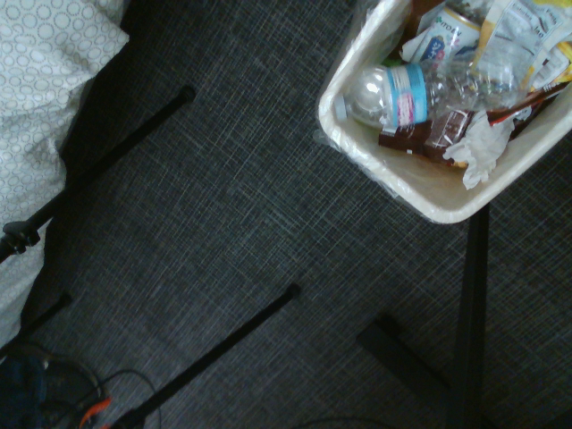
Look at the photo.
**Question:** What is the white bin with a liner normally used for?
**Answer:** It is normally used for collecting trash.

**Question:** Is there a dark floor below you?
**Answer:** Yes, the floor below me is dark.

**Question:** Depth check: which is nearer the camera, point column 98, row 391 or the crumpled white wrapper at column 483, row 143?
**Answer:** crumpled white wrapper at column 483, row 143

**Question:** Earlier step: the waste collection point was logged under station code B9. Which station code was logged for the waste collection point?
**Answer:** The station code logged was B9.

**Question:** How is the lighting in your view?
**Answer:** Rather dim.

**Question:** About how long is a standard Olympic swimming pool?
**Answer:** A standard Olympic swimming pool is 50 metres long.

